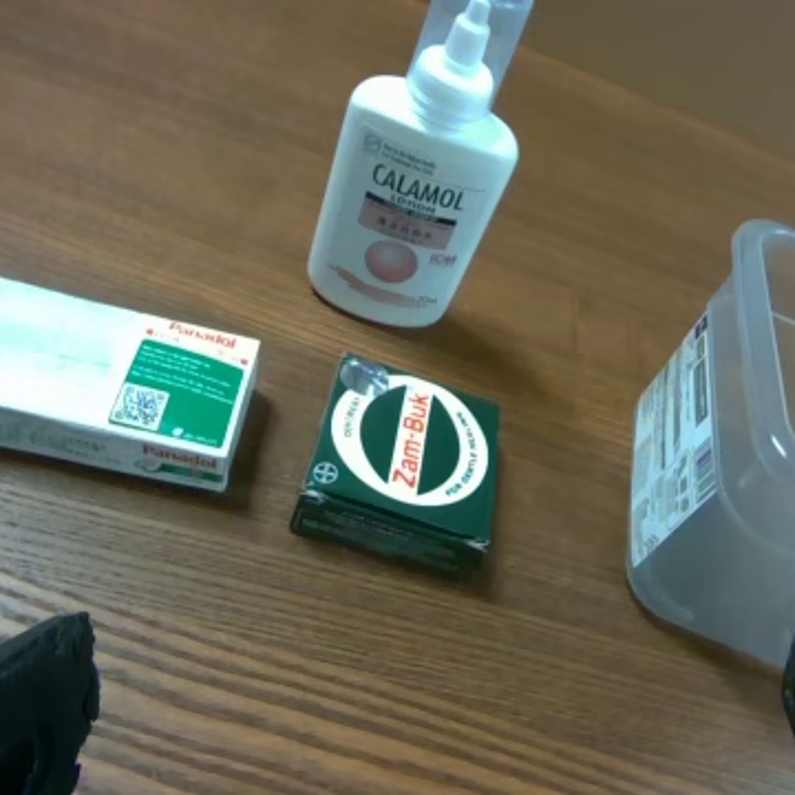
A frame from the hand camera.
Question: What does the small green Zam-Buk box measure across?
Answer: 6.0 cm

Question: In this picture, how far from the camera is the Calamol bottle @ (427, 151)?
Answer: 24.3 cm

